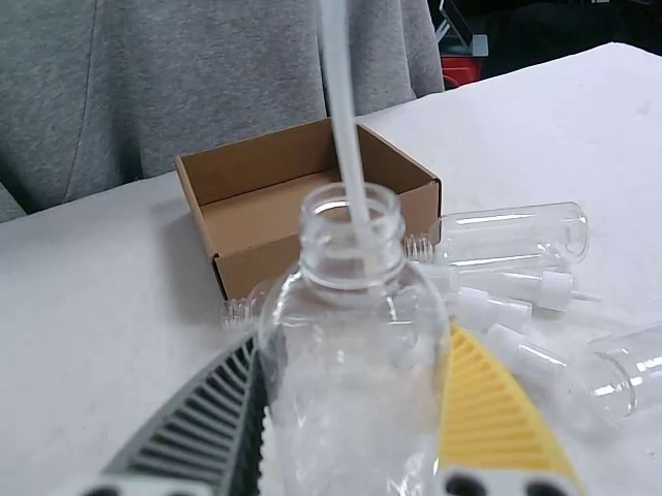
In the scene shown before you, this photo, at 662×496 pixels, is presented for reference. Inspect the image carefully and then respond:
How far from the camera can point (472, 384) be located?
10.2 cm

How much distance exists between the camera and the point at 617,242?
32.0 centimetres

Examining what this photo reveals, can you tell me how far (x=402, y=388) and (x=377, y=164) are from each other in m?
0.302

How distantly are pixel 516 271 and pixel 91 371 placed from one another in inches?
10.80

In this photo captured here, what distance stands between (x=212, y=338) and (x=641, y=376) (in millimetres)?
238

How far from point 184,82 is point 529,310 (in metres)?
0.355

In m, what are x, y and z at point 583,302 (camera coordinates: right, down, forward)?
(0.150, 0.031, 0.280)

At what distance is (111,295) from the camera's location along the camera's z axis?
34.0cm

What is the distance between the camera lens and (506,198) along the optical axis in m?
0.380

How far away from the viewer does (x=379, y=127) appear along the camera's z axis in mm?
518

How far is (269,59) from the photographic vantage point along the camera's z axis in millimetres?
459

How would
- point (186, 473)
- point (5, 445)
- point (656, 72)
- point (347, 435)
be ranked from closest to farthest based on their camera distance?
point (186, 473) < point (347, 435) < point (5, 445) < point (656, 72)

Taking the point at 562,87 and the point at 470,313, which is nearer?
the point at 470,313

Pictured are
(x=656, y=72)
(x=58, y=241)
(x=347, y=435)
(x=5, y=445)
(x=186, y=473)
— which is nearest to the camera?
(x=186, y=473)

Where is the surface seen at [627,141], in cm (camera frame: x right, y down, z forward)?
(27.1, -10.1, 43.0)

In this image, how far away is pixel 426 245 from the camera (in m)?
0.338

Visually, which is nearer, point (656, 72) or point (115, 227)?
point (115, 227)

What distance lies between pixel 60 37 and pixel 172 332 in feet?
0.896

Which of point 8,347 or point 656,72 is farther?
point 656,72

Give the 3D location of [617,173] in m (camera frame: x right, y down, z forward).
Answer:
(0.235, -0.065, 0.388)

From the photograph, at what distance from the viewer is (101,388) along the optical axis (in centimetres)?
27.3

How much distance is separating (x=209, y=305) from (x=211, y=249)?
0.180ft

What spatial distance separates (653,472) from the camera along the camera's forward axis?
0.664 ft
